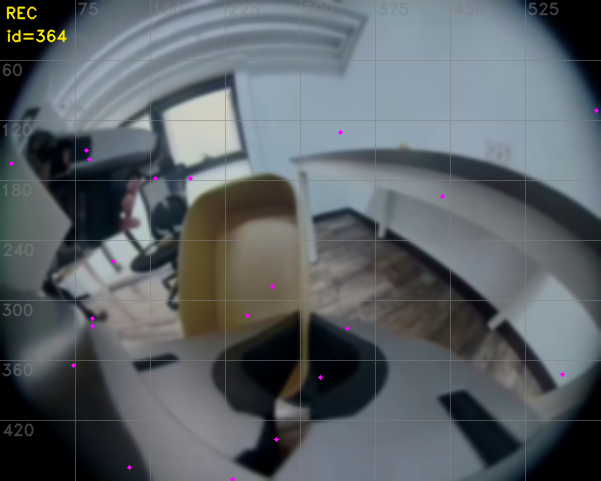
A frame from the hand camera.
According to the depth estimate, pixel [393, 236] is 128.2 centimetres from the camera.
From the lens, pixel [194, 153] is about 137.0 centimetres away.
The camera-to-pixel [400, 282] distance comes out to 91.3 centimetres.
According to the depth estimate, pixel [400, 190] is 23.5 centimetres from the camera.
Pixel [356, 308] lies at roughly 82.1 centimetres from the camera.
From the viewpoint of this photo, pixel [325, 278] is 108.1 centimetres away.
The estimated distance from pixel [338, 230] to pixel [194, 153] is 204.6 centimetres.
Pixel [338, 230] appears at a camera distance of 168.1 centimetres.
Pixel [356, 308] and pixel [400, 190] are 80.0 centimetres apart.
